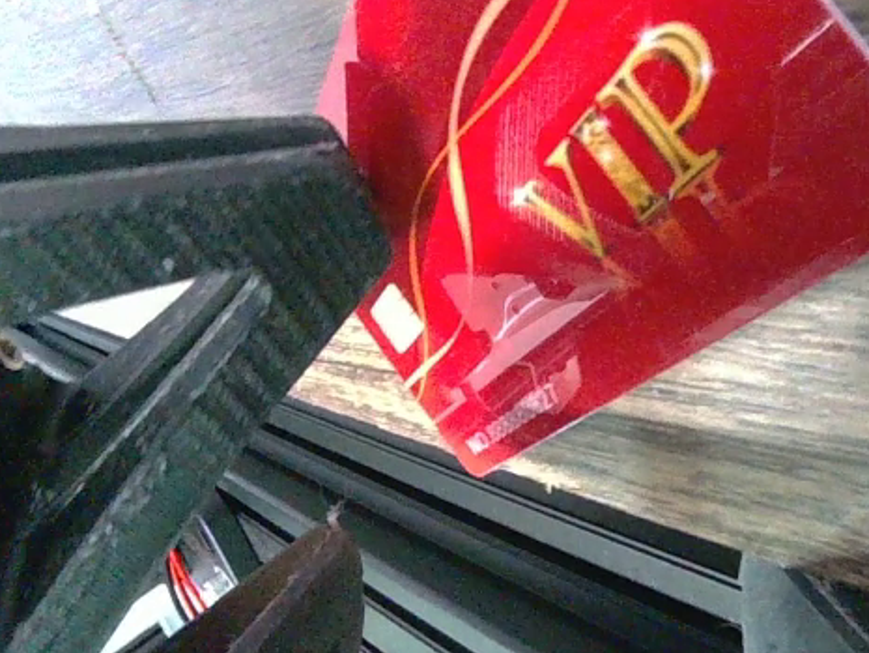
Which direction and how far sideways to align the fingertips with the red VIP card @ <621, 130> in inches? Leave out the unit. Count right as positive. Answer: +0.2
I'm the arm. In my wrist camera, how far is the red VIP card @ <621, 130> above or below where I'm pointing in inches? Leave out the unit. Count up as positive. Answer: +2.3
